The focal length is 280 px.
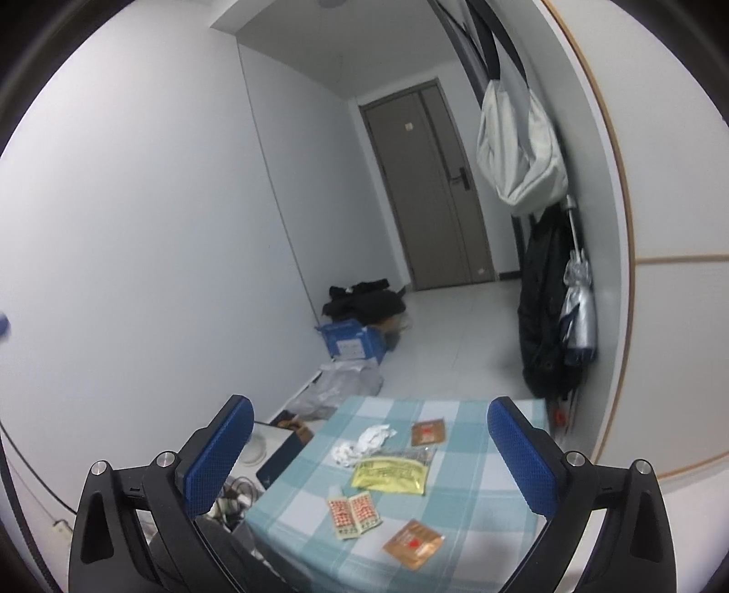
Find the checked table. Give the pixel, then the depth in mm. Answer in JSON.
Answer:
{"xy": [474, 493], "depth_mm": 324}

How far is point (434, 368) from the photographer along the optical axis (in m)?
1.428

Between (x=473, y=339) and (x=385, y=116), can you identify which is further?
(x=385, y=116)

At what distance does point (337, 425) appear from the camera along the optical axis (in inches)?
22.28

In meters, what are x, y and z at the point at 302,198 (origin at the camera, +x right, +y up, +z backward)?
(-0.427, 0.734, -1.593)

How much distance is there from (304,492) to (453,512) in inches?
9.85

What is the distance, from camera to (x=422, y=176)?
7.602 ft

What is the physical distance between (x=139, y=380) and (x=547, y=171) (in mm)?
1269

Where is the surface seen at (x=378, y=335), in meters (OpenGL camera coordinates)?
(0.041, -0.107, -1.647)

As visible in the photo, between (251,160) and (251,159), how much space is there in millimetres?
11

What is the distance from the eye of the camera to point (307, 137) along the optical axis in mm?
1654

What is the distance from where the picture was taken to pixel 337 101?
6.775ft

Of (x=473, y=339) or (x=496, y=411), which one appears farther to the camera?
(x=473, y=339)

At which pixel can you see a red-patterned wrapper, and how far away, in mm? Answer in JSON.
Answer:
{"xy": [354, 513], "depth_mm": 345}

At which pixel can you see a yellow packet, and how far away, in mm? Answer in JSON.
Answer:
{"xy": [391, 475], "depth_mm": 382}

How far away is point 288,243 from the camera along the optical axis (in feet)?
4.791

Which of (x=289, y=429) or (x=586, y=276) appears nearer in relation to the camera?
(x=586, y=276)

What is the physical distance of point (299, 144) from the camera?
1.572 meters

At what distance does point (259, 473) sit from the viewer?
73.9cm

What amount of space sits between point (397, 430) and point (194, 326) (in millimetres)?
888
